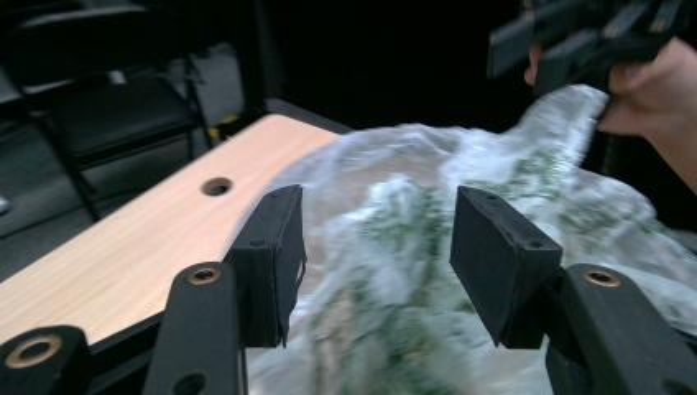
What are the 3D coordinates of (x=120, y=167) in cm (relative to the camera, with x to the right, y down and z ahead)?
(-105.4, -14.2, 164.0)

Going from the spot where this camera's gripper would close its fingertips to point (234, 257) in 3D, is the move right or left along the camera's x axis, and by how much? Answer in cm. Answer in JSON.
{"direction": "left", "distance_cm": 3.3}

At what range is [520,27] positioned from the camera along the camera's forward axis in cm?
22.3

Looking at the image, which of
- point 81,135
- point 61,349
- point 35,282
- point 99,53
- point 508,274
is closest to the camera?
point 61,349

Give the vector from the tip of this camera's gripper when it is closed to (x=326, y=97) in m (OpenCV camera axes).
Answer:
(-0.110, -0.456, 1.492)

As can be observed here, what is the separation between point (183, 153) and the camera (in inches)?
68.17

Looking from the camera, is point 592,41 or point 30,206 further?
point 30,206

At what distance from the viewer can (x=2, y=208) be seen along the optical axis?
1400 mm

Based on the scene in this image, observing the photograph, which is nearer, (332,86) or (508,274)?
(508,274)

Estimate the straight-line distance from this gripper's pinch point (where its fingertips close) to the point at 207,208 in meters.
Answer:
0.496

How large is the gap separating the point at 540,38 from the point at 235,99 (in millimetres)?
2128

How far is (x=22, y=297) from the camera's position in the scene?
42.9cm

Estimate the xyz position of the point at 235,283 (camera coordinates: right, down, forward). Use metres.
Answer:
(-0.021, 0.016, 0.067)

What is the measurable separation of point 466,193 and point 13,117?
8.583 feet

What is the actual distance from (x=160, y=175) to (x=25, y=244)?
0.531 m

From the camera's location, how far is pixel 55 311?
41.5 cm

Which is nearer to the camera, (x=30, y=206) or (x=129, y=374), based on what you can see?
(x=129, y=374)

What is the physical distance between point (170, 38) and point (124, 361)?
46.83 inches

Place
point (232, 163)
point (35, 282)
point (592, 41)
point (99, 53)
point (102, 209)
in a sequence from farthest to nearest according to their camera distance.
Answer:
point (102, 209) > point (99, 53) > point (232, 163) > point (35, 282) > point (592, 41)

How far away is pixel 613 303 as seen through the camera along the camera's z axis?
61 millimetres

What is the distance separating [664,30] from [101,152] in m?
1.264

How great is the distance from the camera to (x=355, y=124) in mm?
1597

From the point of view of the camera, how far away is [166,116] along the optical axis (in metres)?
1.174

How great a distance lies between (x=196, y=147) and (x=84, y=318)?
1379 mm

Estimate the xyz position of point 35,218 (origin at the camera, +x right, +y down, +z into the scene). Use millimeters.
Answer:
(-1242, 80, 1403)

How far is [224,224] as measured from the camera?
52.8 cm

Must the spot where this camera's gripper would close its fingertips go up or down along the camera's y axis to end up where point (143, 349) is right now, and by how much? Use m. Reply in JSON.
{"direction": "down", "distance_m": 0.021}
